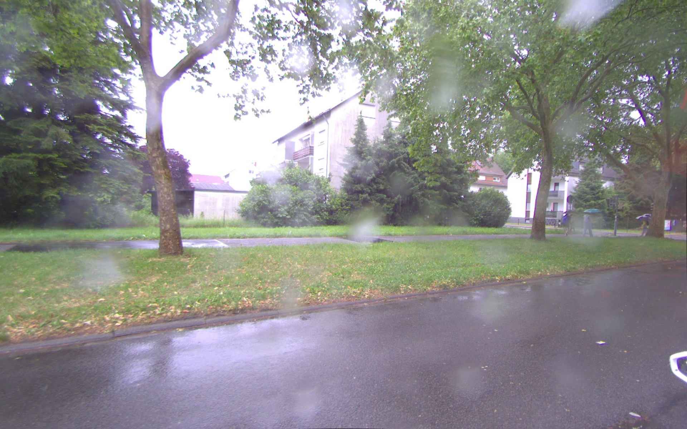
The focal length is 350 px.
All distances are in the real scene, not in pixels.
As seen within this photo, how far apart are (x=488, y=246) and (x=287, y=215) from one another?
1517 centimetres

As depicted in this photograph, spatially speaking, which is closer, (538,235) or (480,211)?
(538,235)

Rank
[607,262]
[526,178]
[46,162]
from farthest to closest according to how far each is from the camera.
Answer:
1. [526,178]
2. [46,162]
3. [607,262]

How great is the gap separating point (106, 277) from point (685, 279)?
41.4 ft

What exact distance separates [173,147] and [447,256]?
51.5 metres

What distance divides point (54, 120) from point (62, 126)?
2.17ft

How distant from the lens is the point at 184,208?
2612cm

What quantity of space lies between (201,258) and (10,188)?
580 inches

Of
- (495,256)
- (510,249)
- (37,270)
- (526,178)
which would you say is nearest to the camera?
(37,270)

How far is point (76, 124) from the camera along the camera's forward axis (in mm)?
18980

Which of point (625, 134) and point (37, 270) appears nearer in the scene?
point (37, 270)

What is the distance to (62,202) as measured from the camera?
1892 centimetres

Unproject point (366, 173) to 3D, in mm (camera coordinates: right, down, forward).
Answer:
(1763, -3616, 30271)

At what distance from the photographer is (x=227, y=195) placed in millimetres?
27377

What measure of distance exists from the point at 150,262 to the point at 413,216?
26704 millimetres

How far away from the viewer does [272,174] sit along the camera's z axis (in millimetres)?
26211

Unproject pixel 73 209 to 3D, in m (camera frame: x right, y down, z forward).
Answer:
(-14.75, -0.39, 19.06)

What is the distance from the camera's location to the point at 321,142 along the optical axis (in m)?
35.6

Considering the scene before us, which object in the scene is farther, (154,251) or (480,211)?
(480,211)

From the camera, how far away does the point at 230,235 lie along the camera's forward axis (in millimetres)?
13258

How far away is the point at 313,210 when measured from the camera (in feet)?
86.9

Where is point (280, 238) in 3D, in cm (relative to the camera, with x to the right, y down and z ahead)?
(-244, 75, 1303)

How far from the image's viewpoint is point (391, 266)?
26.5ft
